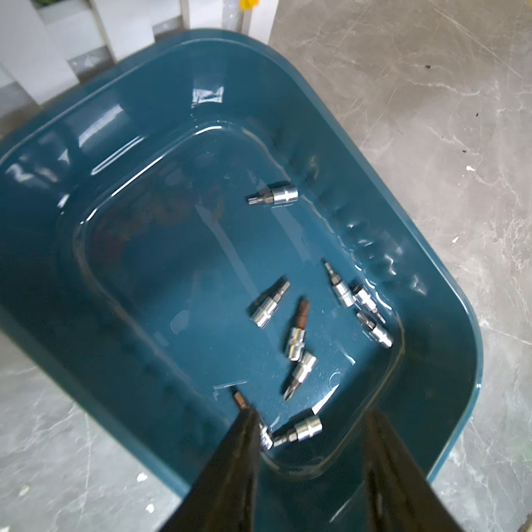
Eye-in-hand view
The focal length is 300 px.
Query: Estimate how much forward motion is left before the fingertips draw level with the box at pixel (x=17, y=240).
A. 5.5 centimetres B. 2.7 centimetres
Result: A.
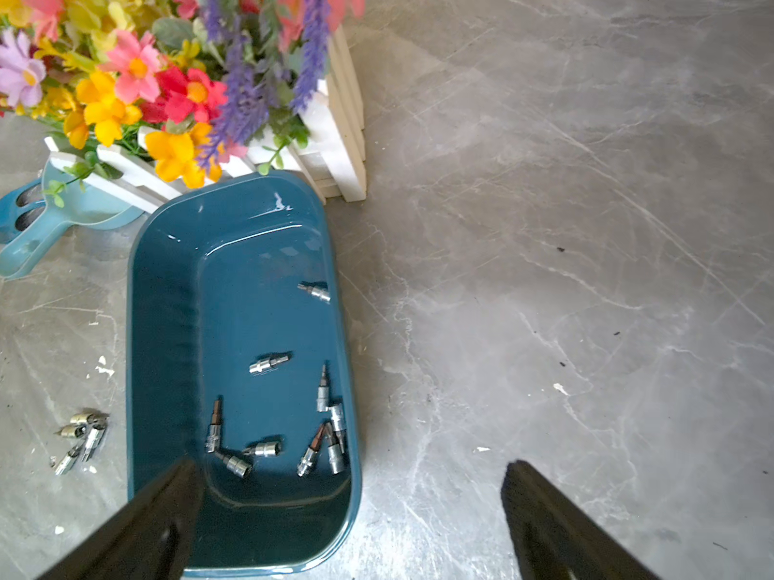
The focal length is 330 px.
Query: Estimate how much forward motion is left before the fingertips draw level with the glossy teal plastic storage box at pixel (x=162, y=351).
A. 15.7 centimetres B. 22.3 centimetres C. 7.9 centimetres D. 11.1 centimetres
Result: A.
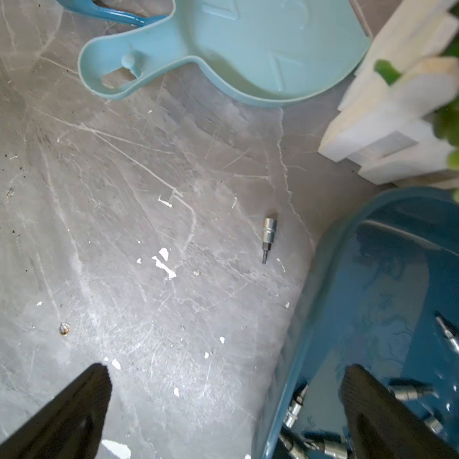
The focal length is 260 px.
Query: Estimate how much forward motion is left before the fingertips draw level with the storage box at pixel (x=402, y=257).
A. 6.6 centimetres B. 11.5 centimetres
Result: B.
